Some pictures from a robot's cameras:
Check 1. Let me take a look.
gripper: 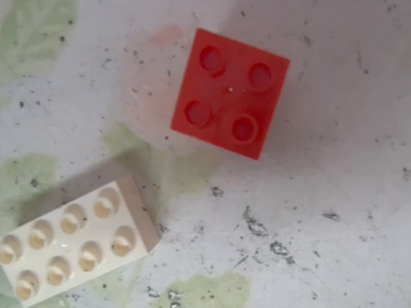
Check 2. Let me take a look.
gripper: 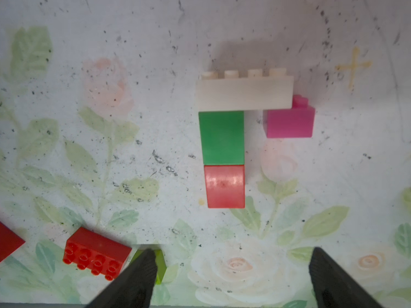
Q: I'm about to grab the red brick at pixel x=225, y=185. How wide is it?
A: Around 3.1 centimetres, I'd say.
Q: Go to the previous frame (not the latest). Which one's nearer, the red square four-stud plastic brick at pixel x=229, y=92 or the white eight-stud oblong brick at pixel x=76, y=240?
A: The red square four-stud plastic brick is in front.
